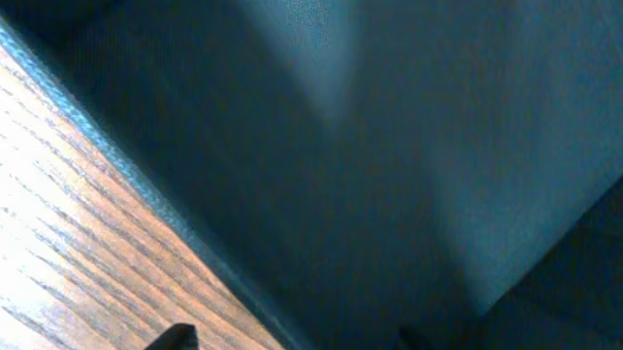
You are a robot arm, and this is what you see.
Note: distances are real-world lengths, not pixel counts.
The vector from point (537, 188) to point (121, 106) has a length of 16.5 cm.
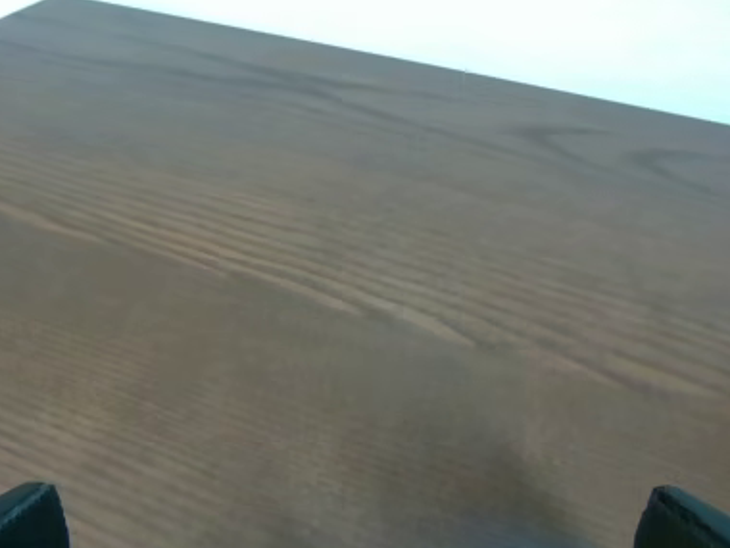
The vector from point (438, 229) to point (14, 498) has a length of 33.7 cm.
